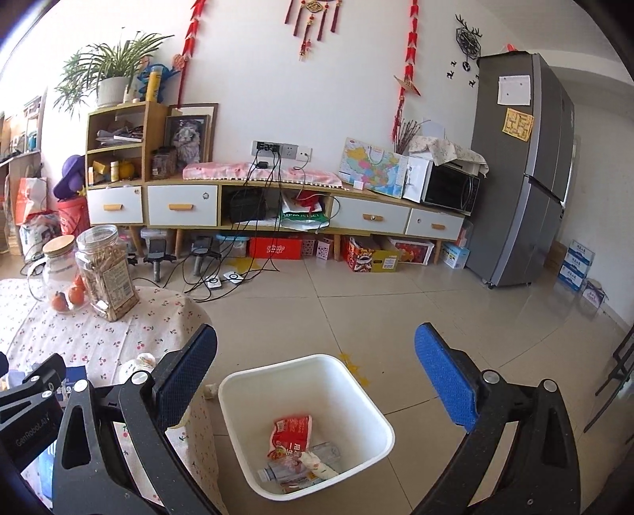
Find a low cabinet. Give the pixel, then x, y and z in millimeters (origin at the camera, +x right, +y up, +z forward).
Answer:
(277,206), at (-204, 270, 1235)

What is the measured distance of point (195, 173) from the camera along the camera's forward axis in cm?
101.3

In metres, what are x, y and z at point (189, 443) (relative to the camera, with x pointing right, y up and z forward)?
(-0.147, -0.213, 0.192)

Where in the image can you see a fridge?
[523, 170]

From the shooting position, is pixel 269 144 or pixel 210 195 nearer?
pixel 210 195

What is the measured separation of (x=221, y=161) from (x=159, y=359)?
3.947ft

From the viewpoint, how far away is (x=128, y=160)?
97.0cm

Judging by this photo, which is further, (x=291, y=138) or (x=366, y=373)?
(x=291, y=138)

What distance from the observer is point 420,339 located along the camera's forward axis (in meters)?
0.101

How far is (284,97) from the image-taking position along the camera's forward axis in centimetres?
114.0

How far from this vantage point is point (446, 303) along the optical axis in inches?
45.21

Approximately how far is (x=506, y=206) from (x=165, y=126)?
2105 mm

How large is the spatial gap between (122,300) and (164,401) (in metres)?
0.402

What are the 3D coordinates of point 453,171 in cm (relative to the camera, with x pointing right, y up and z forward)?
(80.4, 51.5, 121.8)

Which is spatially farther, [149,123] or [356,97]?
[356,97]

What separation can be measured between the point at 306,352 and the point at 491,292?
132.5 centimetres

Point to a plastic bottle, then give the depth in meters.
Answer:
[301, 468], 0.360 meters

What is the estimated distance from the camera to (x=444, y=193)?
1276 millimetres

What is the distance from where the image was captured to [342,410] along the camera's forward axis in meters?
0.397

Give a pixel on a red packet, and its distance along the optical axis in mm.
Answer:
[291, 432], 436 mm

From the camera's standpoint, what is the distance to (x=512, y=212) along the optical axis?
1.171 meters
